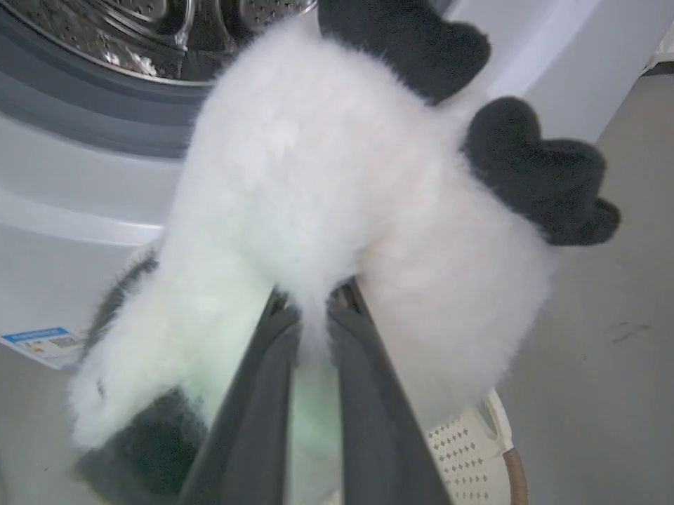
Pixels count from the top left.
### Could you tell me how far apart the spot at [66, 81] and the spot at [662, 339] really are? Give it in inches. Just the number.
29.7

### Depth-wise, which is further back, the spot at [66, 81] or the spot at [643, 350]?
spot at [643, 350]

### is the spot at [657, 373] more distant from the lens than the spot at [599, 60]
Reply YES or NO.
YES

